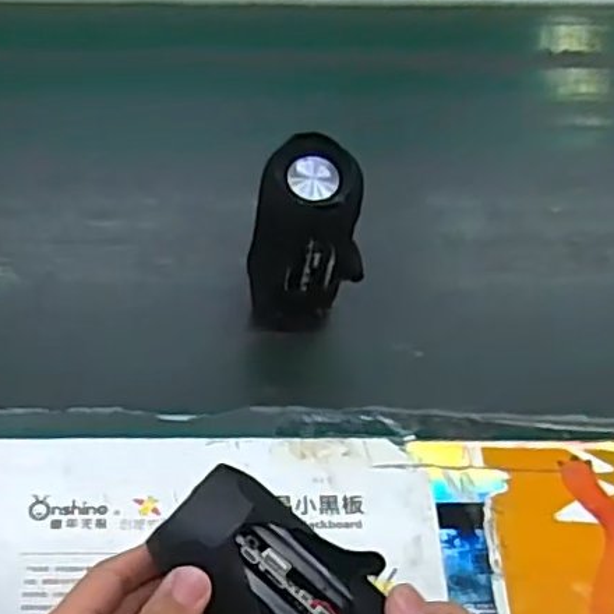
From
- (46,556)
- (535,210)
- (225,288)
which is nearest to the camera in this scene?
(46,556)

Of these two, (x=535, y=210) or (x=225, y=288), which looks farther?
(x=535, y=210)

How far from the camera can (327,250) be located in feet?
1.801

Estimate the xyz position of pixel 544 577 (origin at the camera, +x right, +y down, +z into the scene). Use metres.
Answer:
(0.152, 0.175, 0.503)

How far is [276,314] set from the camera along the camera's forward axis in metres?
0.606

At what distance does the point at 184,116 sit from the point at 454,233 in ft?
1.568

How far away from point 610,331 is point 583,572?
11.36 inches

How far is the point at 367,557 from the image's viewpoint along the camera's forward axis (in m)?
0.368

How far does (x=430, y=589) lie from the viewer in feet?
1.610

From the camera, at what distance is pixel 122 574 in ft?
1.248

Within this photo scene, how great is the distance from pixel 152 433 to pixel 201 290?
0.482 ft

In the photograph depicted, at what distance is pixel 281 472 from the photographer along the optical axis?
53.4 centimetres

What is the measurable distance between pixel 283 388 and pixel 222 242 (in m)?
0.136

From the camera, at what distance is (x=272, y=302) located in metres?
0.592

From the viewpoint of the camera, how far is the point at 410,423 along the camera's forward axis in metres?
0.563

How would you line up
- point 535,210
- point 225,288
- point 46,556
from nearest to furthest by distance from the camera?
point 46,556 → point 225,288 → point 535,210

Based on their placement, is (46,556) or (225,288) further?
(225,288)

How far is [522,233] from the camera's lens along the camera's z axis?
0.728m

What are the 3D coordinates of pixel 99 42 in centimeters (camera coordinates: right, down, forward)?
(-25.9, -31.7, 101.2)

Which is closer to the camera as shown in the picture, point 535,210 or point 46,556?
point 46,556

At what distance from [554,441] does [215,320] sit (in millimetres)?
272

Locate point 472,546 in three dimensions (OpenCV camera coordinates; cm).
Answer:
(10.7, 15.8, 51.1)

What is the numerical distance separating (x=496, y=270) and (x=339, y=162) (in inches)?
10.01
